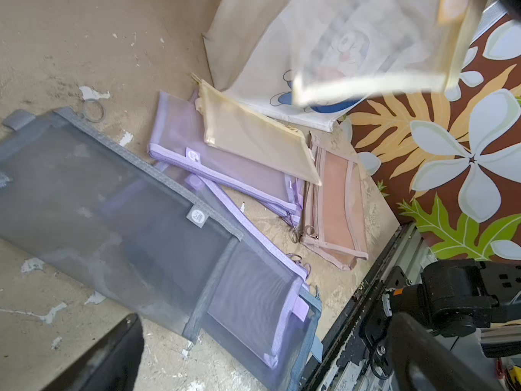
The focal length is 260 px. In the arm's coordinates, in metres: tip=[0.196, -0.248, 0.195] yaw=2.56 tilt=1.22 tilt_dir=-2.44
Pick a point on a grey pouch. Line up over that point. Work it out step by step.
Grey pouch: pixel (92, 203)
Going straight down, the gripper lands at: (136, 365)
Error right in the image ≈ -0.075 m
Error up in the image ≈ 0.117 m
Image right, in the arm's axes = (cos(yaw), sin(yaw)) = (cos(2.56), sin(2.56)) = (-0.836, 0.549)
Image up, in the arm's axes = (-sin(yaw), cos(yaw)) = (-0.549, -0.836)
Move = error right * image right + error up * image up = -0.075 * (-0.836, 0.549) + 0.117 * (-0.549, -0.836) = (-0.002, -0.139) m
Target = tip + move = (0.196, -0.248) + (-0.002, -0.139) = (0.194, -0.387) m
Length of the move = sqrt((-0.002)^2 + (-0.139)^2) = 0.139 m
Already lined up (within 0.02 m)? 0.139 >= 0.02, so no
